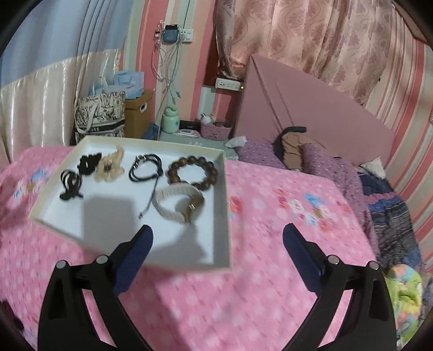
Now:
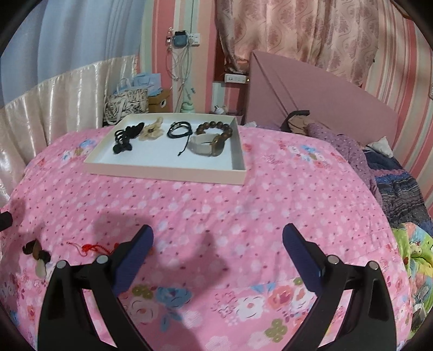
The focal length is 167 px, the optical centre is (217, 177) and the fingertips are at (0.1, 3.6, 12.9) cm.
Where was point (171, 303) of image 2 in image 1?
out of view
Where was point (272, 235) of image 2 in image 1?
[257, 346]
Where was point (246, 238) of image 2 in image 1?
[225, 350]
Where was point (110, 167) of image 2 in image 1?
[54, 231]
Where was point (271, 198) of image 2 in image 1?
[261, 296]
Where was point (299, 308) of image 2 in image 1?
out of view
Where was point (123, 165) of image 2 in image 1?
[67, 234]
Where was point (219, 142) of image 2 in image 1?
[197, 206]
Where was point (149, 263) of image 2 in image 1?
out of view
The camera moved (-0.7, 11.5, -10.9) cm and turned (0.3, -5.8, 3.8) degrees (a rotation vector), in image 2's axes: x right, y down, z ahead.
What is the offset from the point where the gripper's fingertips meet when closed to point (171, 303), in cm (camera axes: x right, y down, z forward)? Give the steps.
Same point in image 1: out of view, so can't triangulate
Depth by eye: about 14.3 cm
Right of the camera: about -5.2 cm
Down from the camera: about 14.3 cm
From the fingertips = (right, down, depth) - fingertips = (-5.2, 14.3, 14.3) - (0.1, 3.6, 12.9) = (-5.3, 10.7, 1.4) cm
Would closing now pinch that exact spot? no
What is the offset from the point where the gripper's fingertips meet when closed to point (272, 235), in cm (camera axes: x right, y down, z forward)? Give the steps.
Same point in image 1: (257, 346)
Lens distortion: too large to triangulate
Depth by eye: about 22.1 cm
Right of the camera: about 8.1 cm
Down from the camera: about 8.4 cm
From the fingertips = (right, down, depth) - fingertips = (8.1, 8.4, 22.1) - (0.1, 3.6, 12.9) = (8.0, 4.8, 9.2) cm
Would closing now pinch that exact spot? no
